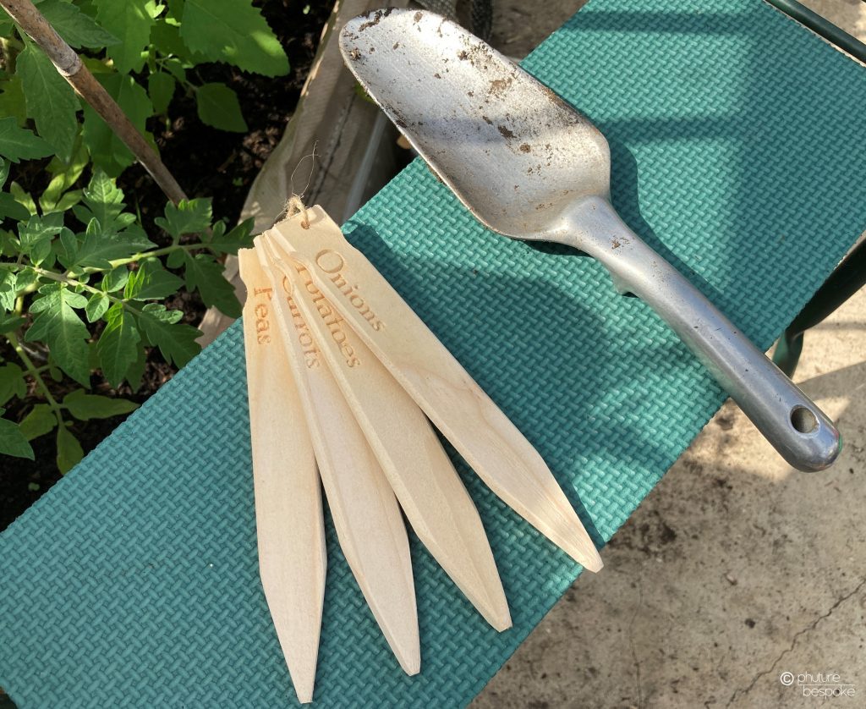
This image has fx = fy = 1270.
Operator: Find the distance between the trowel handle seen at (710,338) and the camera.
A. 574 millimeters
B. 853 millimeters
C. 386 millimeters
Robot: A. 574 millimeters
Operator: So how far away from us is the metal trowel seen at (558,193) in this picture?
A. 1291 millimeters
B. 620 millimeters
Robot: B. 620 millimeters
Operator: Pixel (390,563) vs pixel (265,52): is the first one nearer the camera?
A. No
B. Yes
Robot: B. Yes
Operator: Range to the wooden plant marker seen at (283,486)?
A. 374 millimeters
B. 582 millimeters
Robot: B. 582 millimeters
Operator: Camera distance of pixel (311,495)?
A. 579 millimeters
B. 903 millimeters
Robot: A. 579 millimeters
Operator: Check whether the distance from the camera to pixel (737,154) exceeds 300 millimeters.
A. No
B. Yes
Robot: B. Yes
